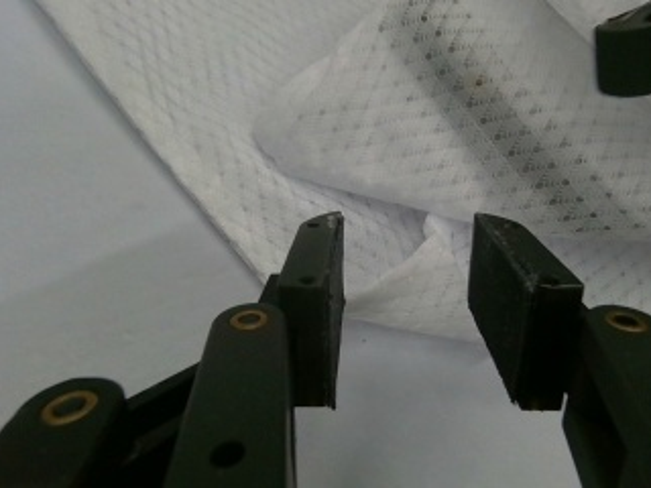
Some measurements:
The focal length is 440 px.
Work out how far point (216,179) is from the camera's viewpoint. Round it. 15 cm.
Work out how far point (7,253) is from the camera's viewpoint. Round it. 13 cm.
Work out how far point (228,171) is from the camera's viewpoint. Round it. 15 cm.
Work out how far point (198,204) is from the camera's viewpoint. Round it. 14 cm.
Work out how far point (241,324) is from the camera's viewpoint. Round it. 7 cm.
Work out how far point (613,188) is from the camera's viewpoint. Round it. 15 cm.
